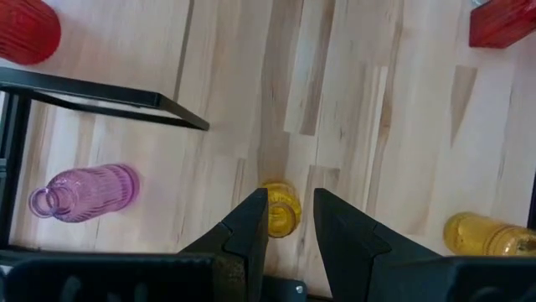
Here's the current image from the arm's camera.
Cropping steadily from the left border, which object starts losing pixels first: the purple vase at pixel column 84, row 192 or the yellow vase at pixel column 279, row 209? the purple vase
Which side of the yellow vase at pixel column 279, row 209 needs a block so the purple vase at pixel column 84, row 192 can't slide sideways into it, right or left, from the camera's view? left
